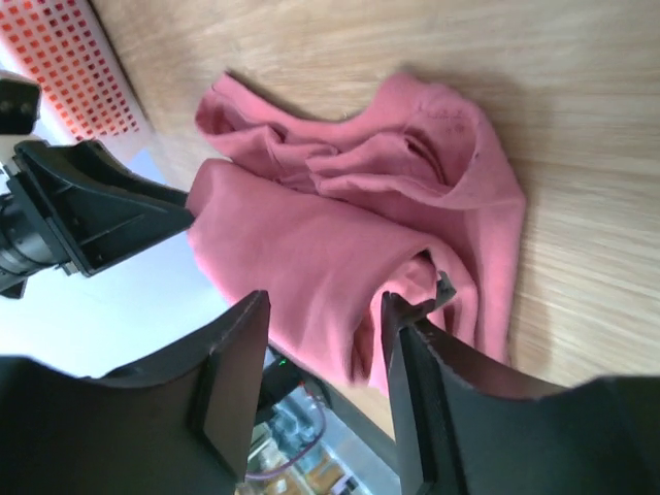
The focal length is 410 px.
**Question:** Distance of the spot at pixel (441, 344) from the lens (cm)?
**Answer:** 9.1 cm

**Question:** What is the Euclidean distance between the spot at pixel (388, 44) and the spot at pixel (286, 235) (cm)?
**Answer:** 10.7 cm

**Question:** what depth is the spot at pixel (388, 44) at
Give it in cm.
**Answer:** 15.9 cm

**Question:** What depth would a depth sensor at the camera report for the spot at pixel (425, 398) (cm)?
**Answer:** 8.2 cm

**Question:** What depth does the camera see the spot at pixel (485, 255) at (cm)?
**Answer:** 17.1 cm

**Question:** How far is the spot at pixel (286, 235) from where the picture was taken (cm)?
**Answer:** 22.0 cm

**Question:** Taking depth into account, what's the distance between the spot at pixel (516, 173) and the spot at pixel (485, 255) (cm)?
**Answer:** 3.9 cm

**Question:** Is the spot at pixel (526, 183) less than 10 cm from the camera?
**Answer:** no

